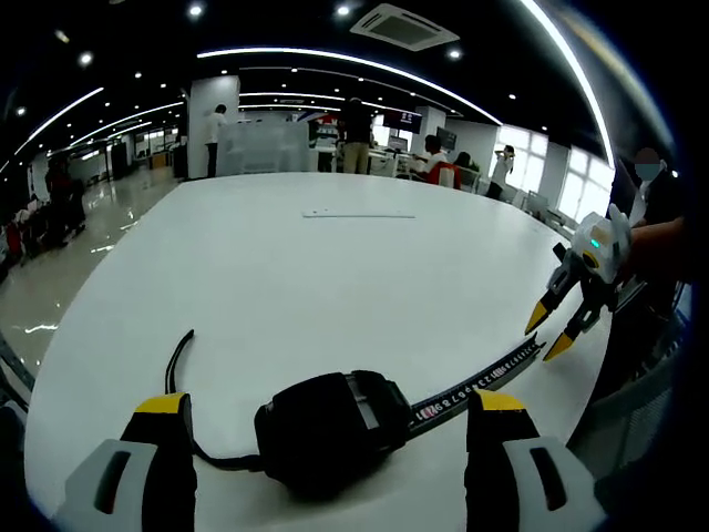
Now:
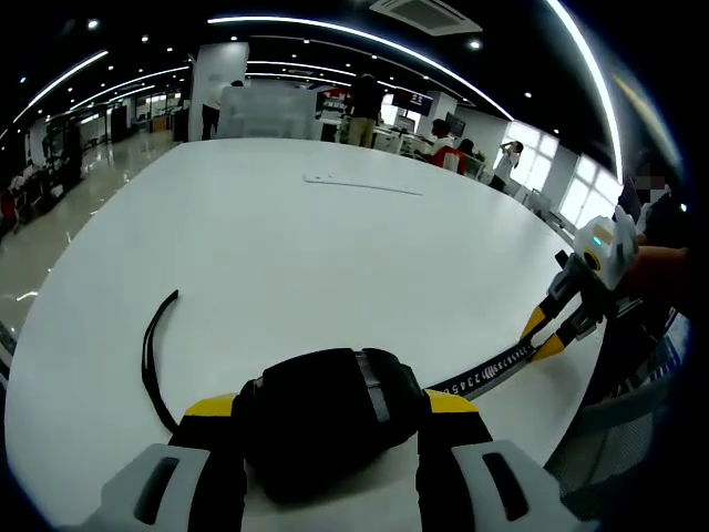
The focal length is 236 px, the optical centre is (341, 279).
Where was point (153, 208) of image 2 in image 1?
[161, 252]
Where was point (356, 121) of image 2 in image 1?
[349, 146]
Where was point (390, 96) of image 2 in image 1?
[380, 117]
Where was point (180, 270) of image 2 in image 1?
[193, 311]
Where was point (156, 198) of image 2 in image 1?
[164, 242]
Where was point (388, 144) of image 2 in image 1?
[383, 166]
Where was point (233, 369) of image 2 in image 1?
[247, 396]
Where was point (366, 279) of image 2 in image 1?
[365, 308]
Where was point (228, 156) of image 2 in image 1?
[229, 196]
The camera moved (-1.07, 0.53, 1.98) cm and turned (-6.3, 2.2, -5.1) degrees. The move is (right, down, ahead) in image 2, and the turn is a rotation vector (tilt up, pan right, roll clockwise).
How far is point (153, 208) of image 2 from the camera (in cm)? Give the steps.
In image 1: (161, 252)
Lens distortion: too large to triangulate
Estimated depth ≈ 28.0 cm
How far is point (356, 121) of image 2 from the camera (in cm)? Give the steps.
In image 1: (349, 146)
Lens distortion: too large to triangulate
Estimated depth ≈ 249.4 cm
